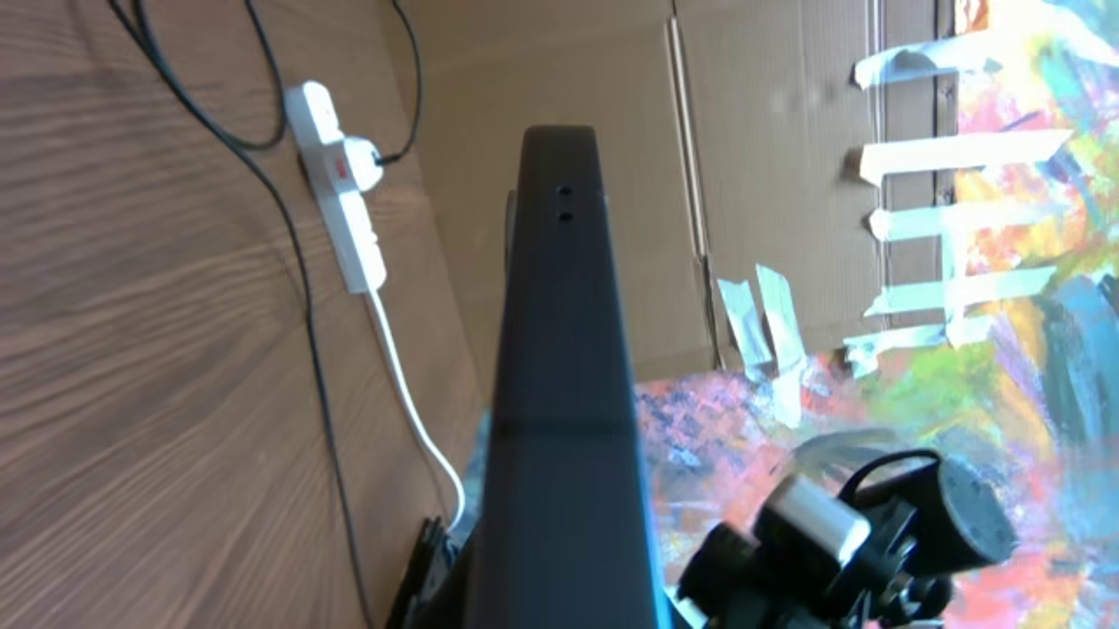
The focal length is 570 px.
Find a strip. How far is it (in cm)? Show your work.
Position in the image: (976, 149)
Opposite edges: (861, 166), (1060, 146)
Span in pixels = √((1060 - 861)² + (166 - 146)²) = 200 px
Real span ≈ 32.5 cm
Distance from the camera = focal length × real span / span in pixels = 570 × 32.5 / 200 = 92.6 cm
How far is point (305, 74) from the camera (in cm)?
57.4
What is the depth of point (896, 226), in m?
0.958
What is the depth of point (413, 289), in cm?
79.0
